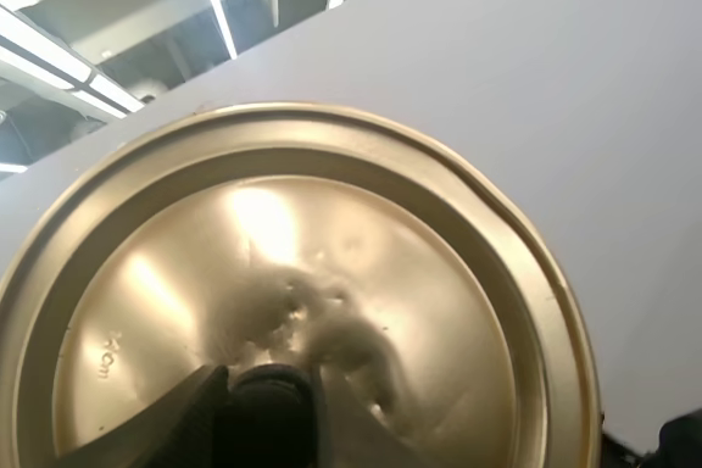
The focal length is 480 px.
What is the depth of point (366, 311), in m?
0.140
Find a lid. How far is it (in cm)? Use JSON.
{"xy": [294, 234], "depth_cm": 14.3}
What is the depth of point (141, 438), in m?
0.083
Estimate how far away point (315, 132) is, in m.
0.137
